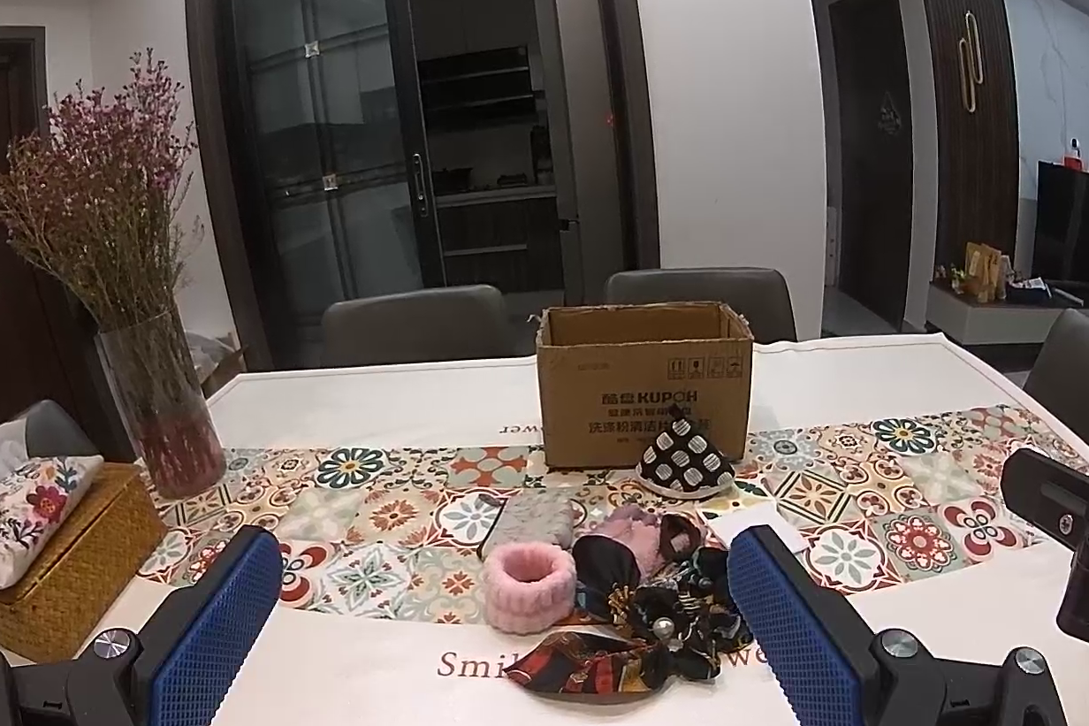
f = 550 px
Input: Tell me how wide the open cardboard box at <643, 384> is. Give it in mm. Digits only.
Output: 228
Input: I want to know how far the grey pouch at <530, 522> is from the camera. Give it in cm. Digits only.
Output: 51.8
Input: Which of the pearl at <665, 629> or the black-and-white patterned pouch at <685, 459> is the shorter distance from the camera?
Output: pearl
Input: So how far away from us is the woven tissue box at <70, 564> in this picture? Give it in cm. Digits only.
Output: 39.2
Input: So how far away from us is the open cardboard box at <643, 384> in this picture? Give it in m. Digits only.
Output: 0.553
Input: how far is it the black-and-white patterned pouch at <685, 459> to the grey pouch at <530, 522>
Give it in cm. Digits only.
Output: 16.9
